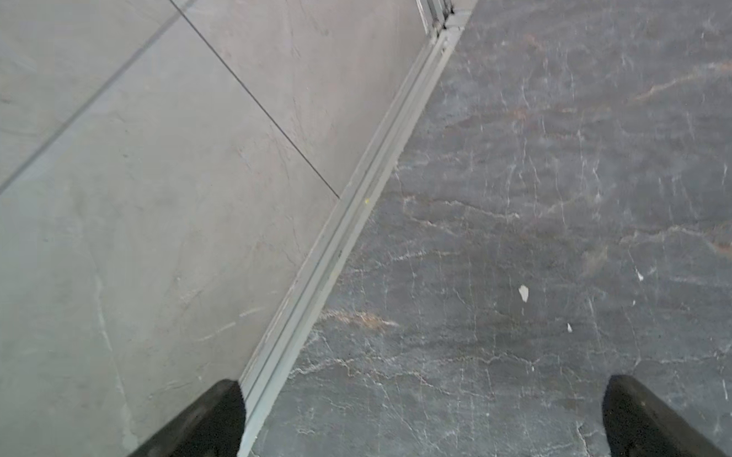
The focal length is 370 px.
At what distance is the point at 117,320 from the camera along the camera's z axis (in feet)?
0.941

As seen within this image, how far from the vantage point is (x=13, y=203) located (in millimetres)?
234

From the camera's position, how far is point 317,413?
0.271m

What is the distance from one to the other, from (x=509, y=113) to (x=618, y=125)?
9.1cm

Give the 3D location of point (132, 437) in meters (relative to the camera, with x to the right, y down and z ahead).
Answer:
(-0.163, 0.139, 0.313)

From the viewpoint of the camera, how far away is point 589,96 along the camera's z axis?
28.3 cm

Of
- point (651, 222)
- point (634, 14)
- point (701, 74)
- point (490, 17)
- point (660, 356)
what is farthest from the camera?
point (490, 17)

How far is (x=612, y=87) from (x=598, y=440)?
0.816 ft

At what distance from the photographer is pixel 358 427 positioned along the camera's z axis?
0.253m

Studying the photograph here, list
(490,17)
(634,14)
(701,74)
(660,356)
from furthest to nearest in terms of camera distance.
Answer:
(490,17)
(634,14)
(701,74)
(660,356)

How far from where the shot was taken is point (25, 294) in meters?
0.249

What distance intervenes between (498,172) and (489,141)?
0.035 meters

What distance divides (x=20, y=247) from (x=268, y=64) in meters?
0.196

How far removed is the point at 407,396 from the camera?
0.246 m

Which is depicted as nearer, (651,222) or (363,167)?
(651,222)

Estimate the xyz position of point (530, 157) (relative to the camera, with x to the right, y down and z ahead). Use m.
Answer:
(0.136, -0.055, 0.283)

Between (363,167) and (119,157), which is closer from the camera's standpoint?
(119,157)

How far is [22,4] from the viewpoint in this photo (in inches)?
8.48

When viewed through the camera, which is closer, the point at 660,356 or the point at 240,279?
the point at 660,356

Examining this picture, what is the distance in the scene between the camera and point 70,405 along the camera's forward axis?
28.0 cm

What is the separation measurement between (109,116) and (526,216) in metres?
0.283

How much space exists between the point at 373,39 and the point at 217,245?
0.866 feet

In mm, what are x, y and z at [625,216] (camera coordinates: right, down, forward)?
(177, -7, 227)
